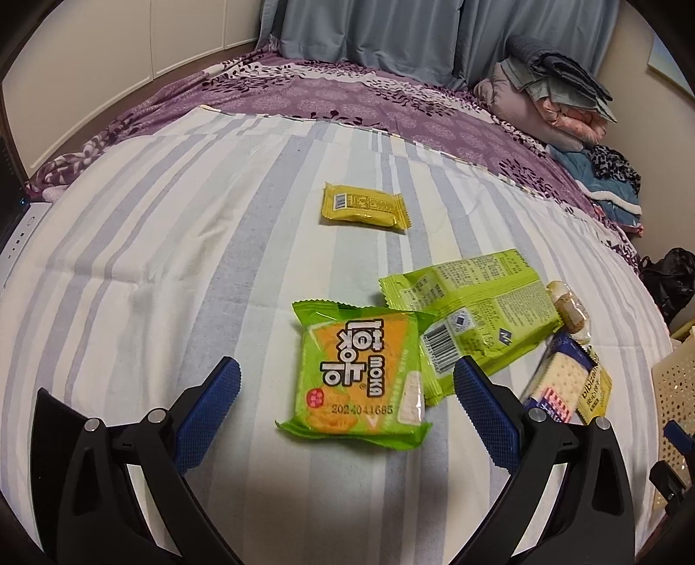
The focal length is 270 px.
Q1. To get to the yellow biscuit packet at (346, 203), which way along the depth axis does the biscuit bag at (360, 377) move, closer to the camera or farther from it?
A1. farther

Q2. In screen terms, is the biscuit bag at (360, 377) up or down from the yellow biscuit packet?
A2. down

